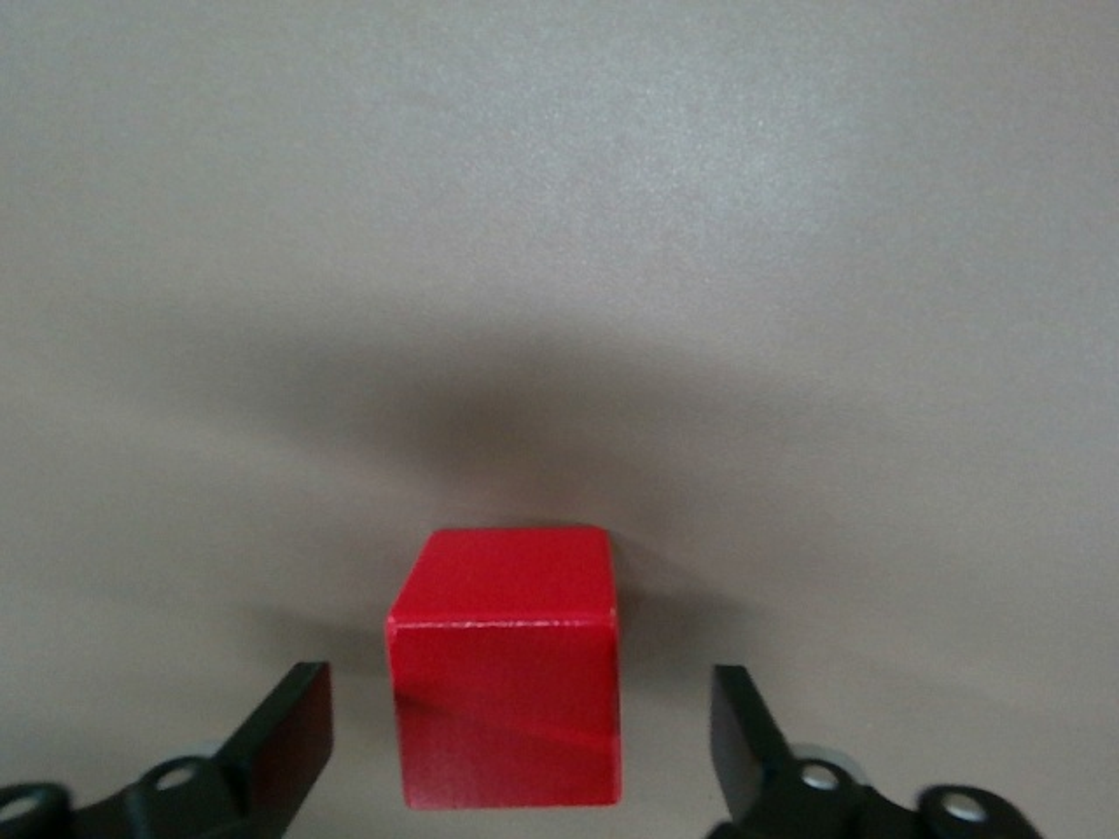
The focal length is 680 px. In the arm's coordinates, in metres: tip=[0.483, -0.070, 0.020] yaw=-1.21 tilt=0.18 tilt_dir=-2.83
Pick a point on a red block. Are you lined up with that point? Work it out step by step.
Red block: pixel (507, 673)
Spot straight below the gripper: (522, 683)
Gap right in the picture ≈ -0.001 m
Gap up in the picture ≈ 0.017 m
Picture right, in the arm's axes = (cos(yaw), sin(yaw)) = (cos(-1.21), sin(-1.21)) = (0.353, -0.936)
Picture up, in the arm's axes = (-sin(yaw), cos(yaw)) = (0.936, 0.353)
Move = gap right · picture right + gap up · picture up = -0.001 · (0.353, -0.936) + 0.017 · (0.936, 0.353) = (0.016, 0.007) m
New position = tip + move = (0.483, -0.070) + (0.016, 0.007) = (0.499, -0.063) m
Distance to move = √(0.016² + 0.007²) = 0.017 m
Lined up (within 0.02 m)? 0.017 < 0.02, so yes
